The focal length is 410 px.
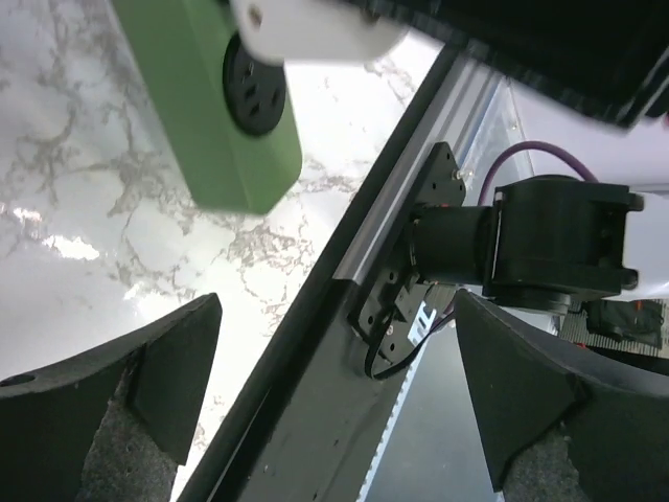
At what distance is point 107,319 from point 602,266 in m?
0.261

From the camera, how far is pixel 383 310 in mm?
311

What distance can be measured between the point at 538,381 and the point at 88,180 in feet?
0.563

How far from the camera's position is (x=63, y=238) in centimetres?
15.7

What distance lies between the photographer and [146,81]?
0.450 ft

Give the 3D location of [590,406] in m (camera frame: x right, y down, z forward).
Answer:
(0.043, 0.026, 0.069)

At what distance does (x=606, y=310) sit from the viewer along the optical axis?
3.345 meters

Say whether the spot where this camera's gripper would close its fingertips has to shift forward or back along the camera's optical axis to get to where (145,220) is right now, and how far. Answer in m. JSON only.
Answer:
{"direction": "forward", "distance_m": 0.032}

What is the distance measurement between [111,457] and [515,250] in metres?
0.239

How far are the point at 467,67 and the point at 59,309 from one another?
0.426 metres

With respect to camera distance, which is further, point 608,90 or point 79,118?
point 79,118

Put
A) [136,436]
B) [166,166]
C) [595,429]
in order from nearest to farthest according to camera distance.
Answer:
[595,429], [136,436], [166,166]

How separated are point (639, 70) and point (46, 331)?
19.4 centimetres

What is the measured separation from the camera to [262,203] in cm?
15.9

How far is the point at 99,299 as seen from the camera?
0.552ft

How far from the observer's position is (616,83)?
0.237ft

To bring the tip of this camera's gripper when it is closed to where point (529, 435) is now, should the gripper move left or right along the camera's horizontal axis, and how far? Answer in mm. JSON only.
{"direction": "right", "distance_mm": 44}

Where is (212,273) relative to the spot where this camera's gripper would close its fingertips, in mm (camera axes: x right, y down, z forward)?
(-63, -8, 59)

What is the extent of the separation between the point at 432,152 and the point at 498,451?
300 millimetres

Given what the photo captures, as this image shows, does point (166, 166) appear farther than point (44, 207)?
Yes

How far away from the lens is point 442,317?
1.335ft

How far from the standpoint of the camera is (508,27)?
81 millimetres

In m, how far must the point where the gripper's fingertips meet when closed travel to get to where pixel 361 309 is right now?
0.145

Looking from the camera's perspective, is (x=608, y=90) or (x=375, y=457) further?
(x=375, y=457)

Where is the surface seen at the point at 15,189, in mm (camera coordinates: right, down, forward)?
(-116, -22, 145)

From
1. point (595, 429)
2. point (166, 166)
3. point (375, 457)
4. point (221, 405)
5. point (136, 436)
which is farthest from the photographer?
point (375, 457)

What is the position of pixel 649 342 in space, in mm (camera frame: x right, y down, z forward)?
(2532, 736, 3314)
